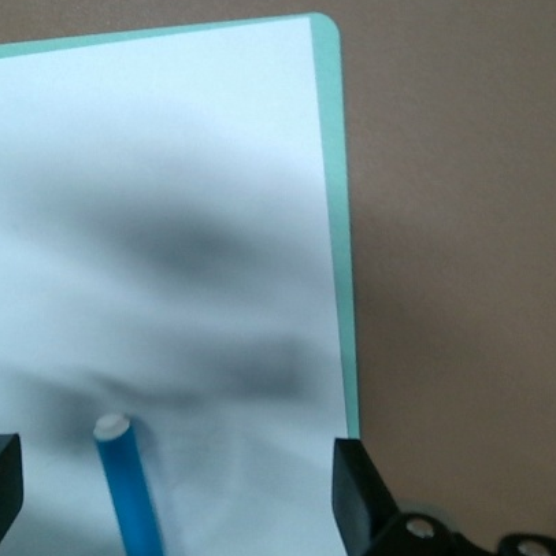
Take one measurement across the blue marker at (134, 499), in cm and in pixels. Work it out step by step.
True span ≈ 1.5 cm
Opposite edges: (114, 505), (150, 496)
Span in pixels = √((150 − 114)² + (505 − 496)²) = 37 px
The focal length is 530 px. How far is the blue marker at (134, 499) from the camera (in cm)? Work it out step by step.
Depth = focal length × true span / span in pixels = 530 × 1.5 / 37 = 21.5 cm
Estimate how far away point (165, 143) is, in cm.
20.6
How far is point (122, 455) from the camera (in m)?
0.215
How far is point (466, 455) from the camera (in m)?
0.233
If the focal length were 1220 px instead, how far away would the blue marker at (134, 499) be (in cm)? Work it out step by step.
Depth = focal length × true span / span in pixels = 1220 × 1.5 / 37 = 49.5 cm
